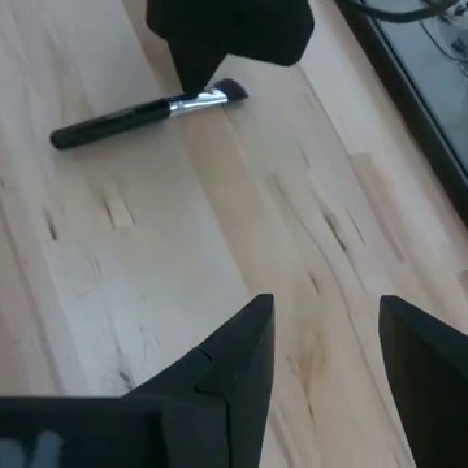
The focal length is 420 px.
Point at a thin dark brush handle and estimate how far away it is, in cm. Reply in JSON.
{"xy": [151, 112], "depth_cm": 24.0}
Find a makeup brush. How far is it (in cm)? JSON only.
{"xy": [226, 91], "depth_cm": 28.3}
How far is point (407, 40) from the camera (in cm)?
243.5
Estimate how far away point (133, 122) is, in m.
0.23
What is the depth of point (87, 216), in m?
0.20
